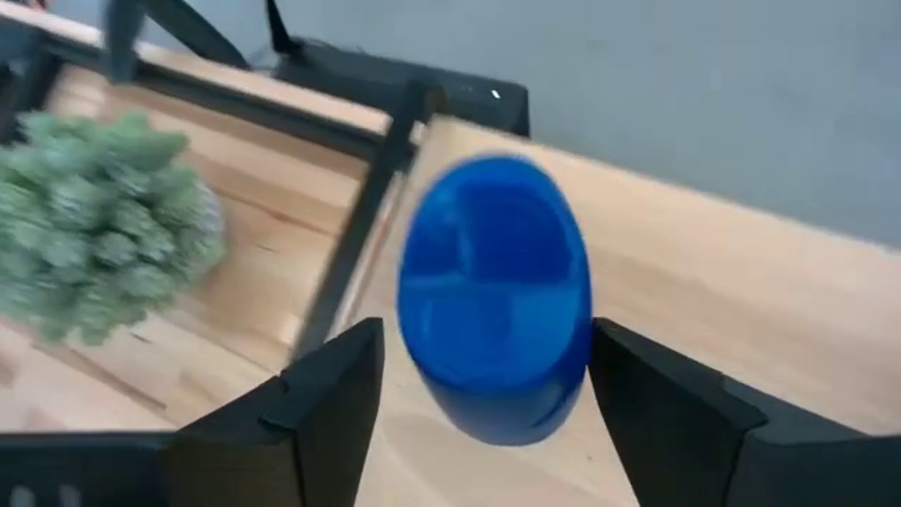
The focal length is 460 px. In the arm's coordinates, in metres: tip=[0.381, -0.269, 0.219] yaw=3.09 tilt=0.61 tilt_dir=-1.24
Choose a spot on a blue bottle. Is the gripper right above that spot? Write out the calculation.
Blue bottle: at (493, 283)
Where the gripper would land: (491, 333)
Gap right in the picture ≈ 0.004 m
Gap up in the picture ≈ 0.009 m
Picture right, in the arm's axes = (cos(yaw), sin(yaw)) = (cos(3.09), sin(3.09)) = (-0.999, 0.052)
Picture up, in the arm's axes = (-sin(yaw), cos(yaw)) = (-0.052, -0.999)
Move = gap right * picture right + gap up * picture up = 0.004 * (-0.999, 0.052) + 0.009 * (-0.052, -0.999) = (-0.004, -0.009) m
New position = tip + move = (0.381, -0.269) + (-0.004, -0.009) = (0.377, -0.278) m
Distance to move = sqrt((-0.004)^2 + (-0.009)^2) = 0.010 m
Lined up (within 0.02 m)? 0.010 < 0.02, so yes
